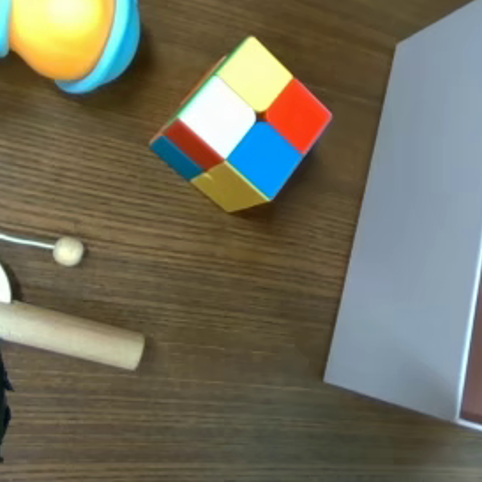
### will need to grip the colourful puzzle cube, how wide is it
5.1 centimeters.

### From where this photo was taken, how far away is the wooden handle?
21.5 centimeters.

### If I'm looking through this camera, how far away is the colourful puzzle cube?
22.7 centimeters.

